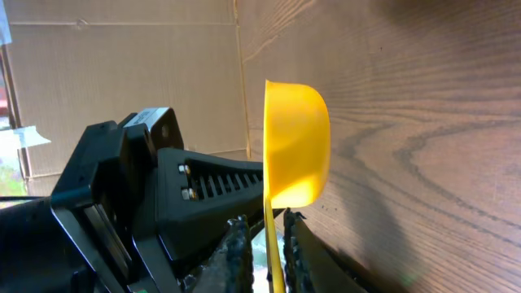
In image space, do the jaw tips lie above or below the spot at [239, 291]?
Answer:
Above.
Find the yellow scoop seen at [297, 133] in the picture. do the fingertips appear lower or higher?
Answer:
Lower.
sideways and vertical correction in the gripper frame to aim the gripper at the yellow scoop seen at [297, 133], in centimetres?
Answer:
1.6 cm to the right, 3.1 cm up.
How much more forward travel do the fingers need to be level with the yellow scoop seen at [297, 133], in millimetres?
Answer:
Approximately 28 mm.
